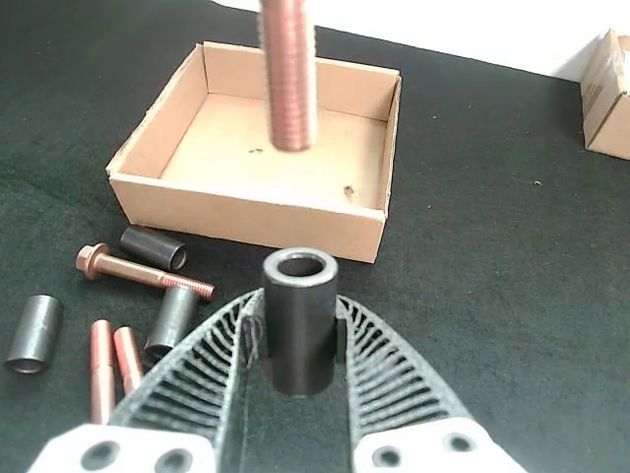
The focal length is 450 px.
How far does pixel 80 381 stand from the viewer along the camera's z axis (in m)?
0.224

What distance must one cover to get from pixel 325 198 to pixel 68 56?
321 millimetres

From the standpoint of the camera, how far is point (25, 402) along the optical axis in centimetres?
21.6

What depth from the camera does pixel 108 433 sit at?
7.5 cm

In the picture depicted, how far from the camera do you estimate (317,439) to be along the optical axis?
210 millimetres

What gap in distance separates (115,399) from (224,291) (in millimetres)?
79

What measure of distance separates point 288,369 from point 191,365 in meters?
0.031

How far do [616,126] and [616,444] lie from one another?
0.788ft

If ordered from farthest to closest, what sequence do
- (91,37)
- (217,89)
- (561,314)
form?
(91,37), (217,89), (561,314)

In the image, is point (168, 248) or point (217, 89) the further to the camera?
point (217, 89)

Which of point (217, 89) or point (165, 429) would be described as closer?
point (165, 429)

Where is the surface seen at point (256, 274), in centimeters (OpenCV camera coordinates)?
(-3.3, 2.7, 27.3)

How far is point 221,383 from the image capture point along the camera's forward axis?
0.307ft

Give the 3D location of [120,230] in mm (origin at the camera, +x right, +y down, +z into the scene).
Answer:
(-124, 0, 295)

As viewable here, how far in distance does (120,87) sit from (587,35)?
16.88 inches

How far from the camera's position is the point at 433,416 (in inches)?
3.41

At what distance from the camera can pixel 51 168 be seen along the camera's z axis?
13.19 inches

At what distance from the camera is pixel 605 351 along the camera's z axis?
247 mm

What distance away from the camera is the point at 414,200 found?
32.4cm

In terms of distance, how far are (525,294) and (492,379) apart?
6.4 cm

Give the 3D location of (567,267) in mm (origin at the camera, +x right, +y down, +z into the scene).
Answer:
(164, 24, 286)

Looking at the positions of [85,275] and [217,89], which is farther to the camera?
[217,89]

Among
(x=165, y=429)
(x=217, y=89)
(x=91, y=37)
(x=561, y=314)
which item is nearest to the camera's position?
(x=165, y=429)
